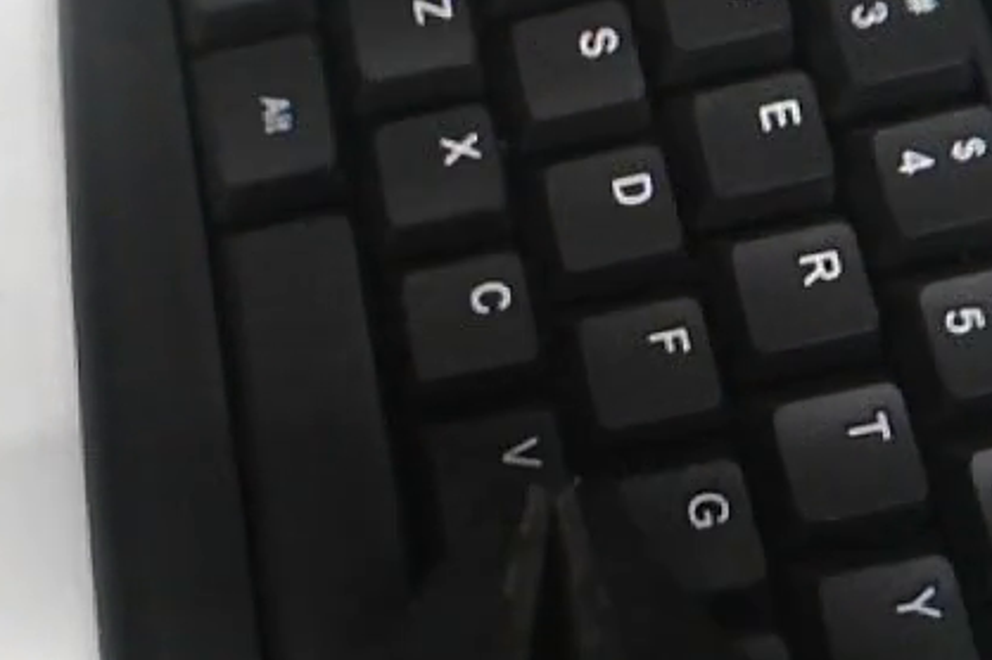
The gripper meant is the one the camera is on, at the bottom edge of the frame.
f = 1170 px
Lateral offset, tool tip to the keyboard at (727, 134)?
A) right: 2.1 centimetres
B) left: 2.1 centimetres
A
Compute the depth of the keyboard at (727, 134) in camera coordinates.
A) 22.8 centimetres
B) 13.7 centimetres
B
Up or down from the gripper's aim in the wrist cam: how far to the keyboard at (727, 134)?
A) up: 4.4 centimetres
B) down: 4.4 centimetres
A
